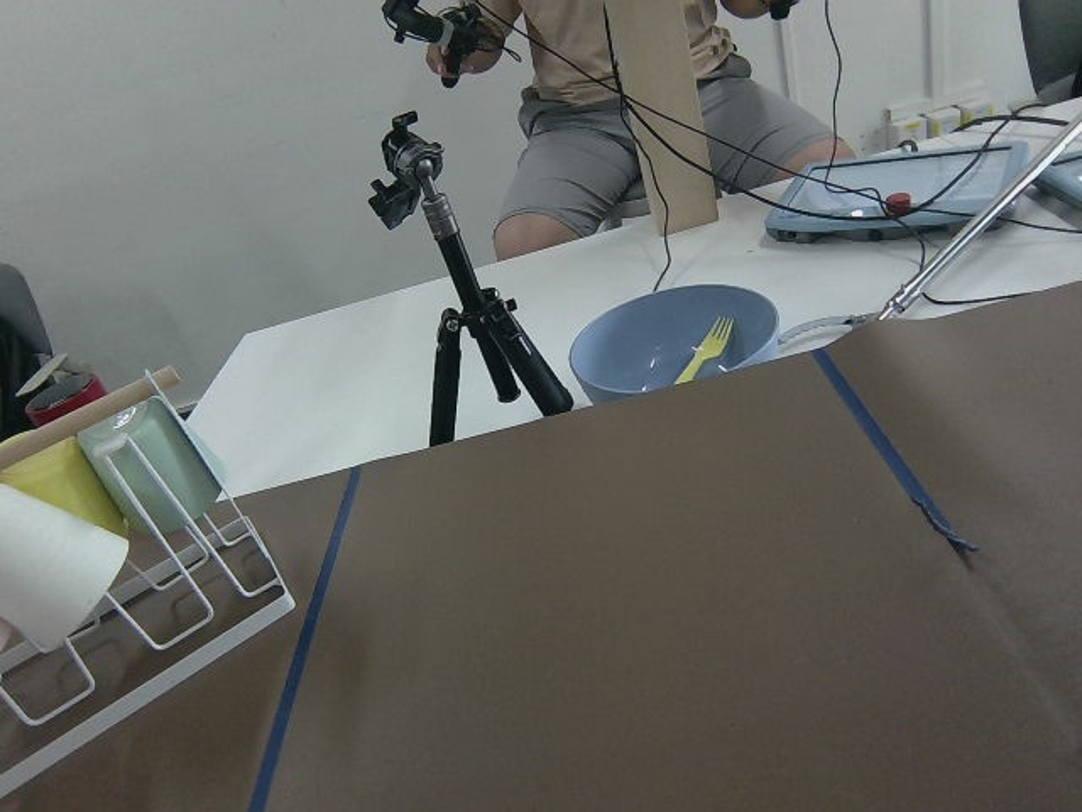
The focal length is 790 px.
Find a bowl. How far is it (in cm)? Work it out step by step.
Pixel: (633, 351)
Edge pixels: (569, 362), (777, 312)
Apparent size = √((777 − 569)² + (362 − 312)²) = 214 px
Actual size ≈ 19.6 cm
Depth = focal length × actual size / apparent size = 790 × 19.6 / 214 = 72.4 cm
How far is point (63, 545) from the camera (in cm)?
46.5
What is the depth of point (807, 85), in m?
2.349
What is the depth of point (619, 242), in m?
1.212
